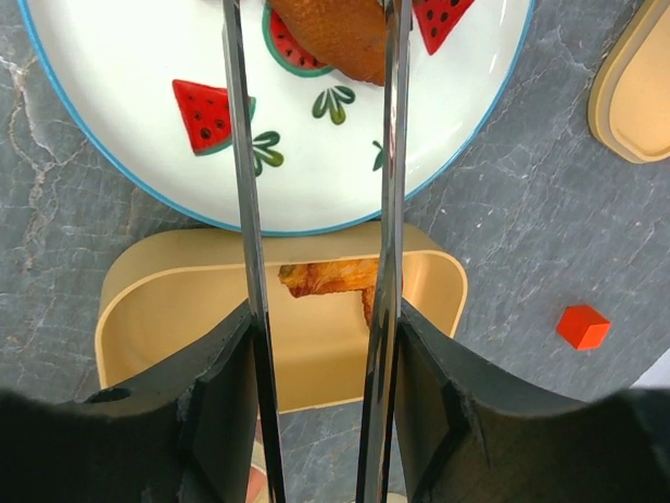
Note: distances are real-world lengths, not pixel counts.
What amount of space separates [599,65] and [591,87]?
12 mm

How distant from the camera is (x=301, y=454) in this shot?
1.175ft

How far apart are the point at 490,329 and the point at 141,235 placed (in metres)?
0.263

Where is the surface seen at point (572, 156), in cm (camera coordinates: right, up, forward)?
(15.3, 6.1, 30.2)

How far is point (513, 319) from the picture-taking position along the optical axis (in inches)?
14.48

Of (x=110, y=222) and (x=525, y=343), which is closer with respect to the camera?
(x=110, y=222)

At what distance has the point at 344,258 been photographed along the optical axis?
223 mm

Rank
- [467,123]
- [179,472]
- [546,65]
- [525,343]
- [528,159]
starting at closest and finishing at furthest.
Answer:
[179,472], [467,123], [546,65], [528,159], [525,343]

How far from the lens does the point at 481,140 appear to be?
27.0 cm

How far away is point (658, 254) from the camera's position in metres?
0.395

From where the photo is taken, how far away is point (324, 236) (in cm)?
23.6

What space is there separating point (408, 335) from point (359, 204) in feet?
0.461

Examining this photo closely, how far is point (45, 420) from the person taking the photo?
1.46 inches

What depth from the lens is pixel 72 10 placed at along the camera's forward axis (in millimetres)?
163

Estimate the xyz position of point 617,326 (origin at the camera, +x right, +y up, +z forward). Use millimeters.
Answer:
(260, -69, 431)

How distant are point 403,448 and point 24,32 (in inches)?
7.54

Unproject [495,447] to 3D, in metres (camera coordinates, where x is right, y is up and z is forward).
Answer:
(0.017, -0.021, 0.049)

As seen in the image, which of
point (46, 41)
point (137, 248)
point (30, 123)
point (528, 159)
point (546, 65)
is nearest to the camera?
point (46, 41)

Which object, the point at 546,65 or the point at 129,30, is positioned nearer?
the point at 129,30

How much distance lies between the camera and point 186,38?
18.3cm

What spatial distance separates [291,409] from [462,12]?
0.221 meters

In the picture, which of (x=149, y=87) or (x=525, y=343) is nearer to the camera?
(x=149, y=87)

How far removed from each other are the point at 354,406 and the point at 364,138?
209mm
